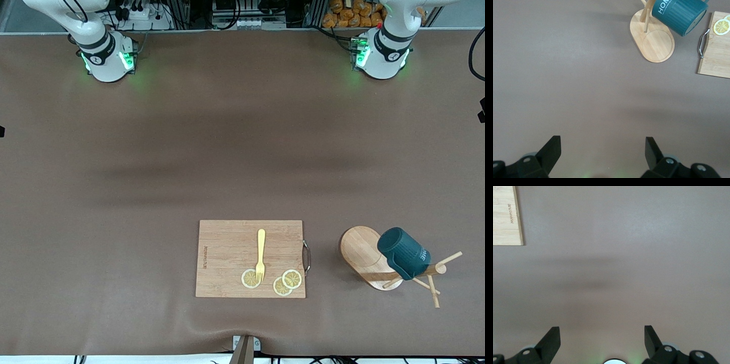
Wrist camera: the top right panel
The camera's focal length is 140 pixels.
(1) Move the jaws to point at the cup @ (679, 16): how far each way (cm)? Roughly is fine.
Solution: right 16 centimetres and up 21 centimetres
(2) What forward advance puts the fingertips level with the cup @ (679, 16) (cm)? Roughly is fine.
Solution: 17 centimetres
